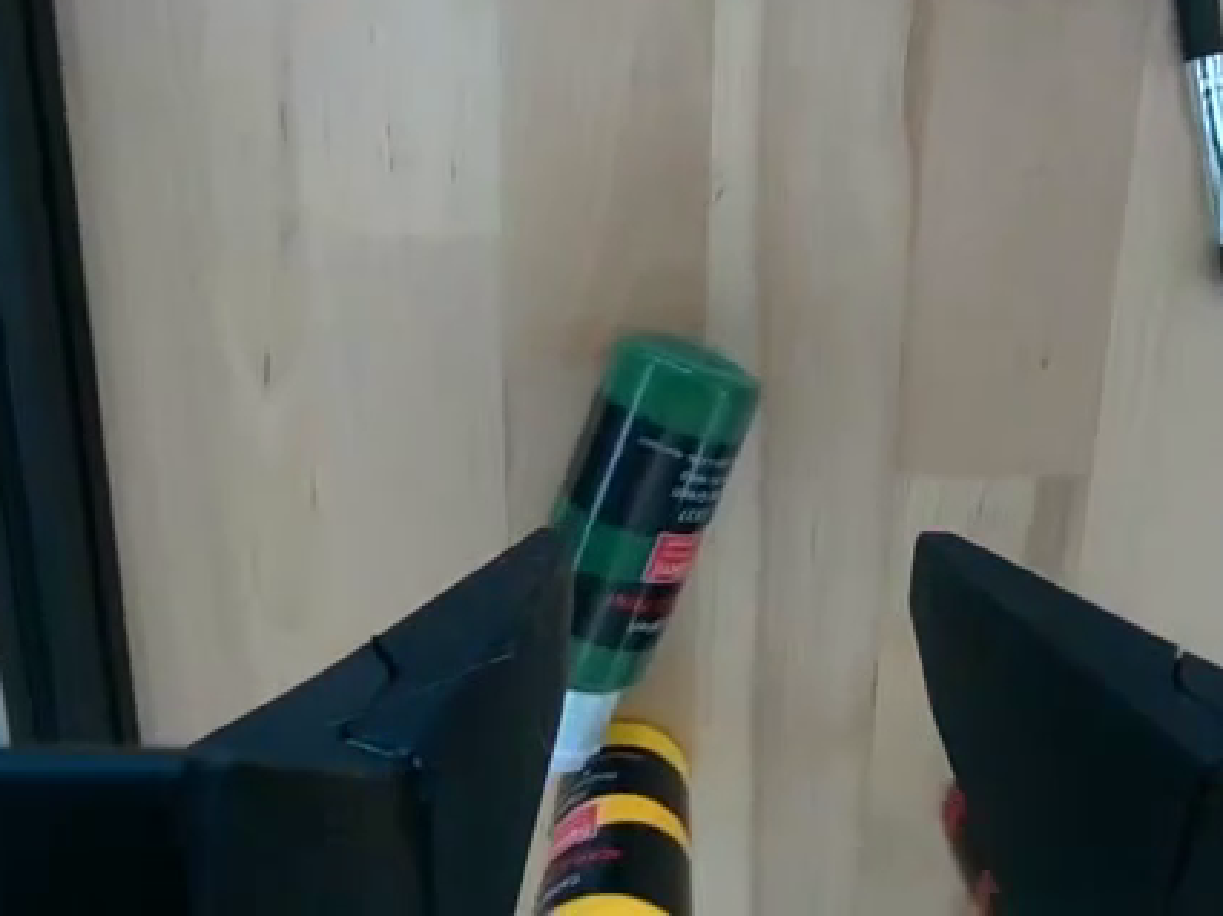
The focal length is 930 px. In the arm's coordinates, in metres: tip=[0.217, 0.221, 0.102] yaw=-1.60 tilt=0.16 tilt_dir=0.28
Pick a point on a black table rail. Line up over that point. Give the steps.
Black table rail: at (1, 314)
Going straight down, the gripper lands at: (725, 419)
Error right in the image ≈ -0.161 m
Error up in the image ≈ 0.021 m
Image right, in the arm's axes = (cos(yaw), sin(yaw)) = (cos(-1.60), sin(-1.60)) = (-0.029, -1.000)
Image up, in the arm's axes = (-sin(yaw), cos(yaw)) = (1.000, -0.029)
Move = error right × image right + error up × image up = -0.161 × (-0.029, -1.000) + 0.021 × (1.000, -0.029) = (0.026, 0.160) m
Target = tip + move = (0.217, 0.221) + (0.026, 0.160) = (0.243, 0.381) m
Length of the move = √(0.026² + 0.160²) = 0.162 m
Lined up before moving (within 0.02 m)? 0.162 ≥ 0.02, so no
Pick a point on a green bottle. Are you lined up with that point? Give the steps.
Green bottle: at (653, 506)
Going straight down, the gripper lands at: (725, 419)
Error right in the image ≈ -0.014 m
Error up in the image ≈ -0.017 m
Image right, in the arm's axes = (cos(yaw), sin(yaw)) = (cos(-1.60), sin(-1.60)) = (-0.029, -1.000)
Image up, in the arm's axes = (-sin(yaw), cos(yaw)) = (1.000, -0.029)
Move = error right × image right + error up × image up = -0.014 × (-0.029, -1.000) + (-0.017) × (1.000, -0.029) = (-0.017, 0.014) m
Target = tip + move = (0.217, 0.221) + (-0.017, 0.014) = (0.200, 0.235) m
Length of the move = √((-0.017)² + 0.014²) = 0.022 m
Lined up (within 0.02 m)? 0.022 ≥ 0.02, so no
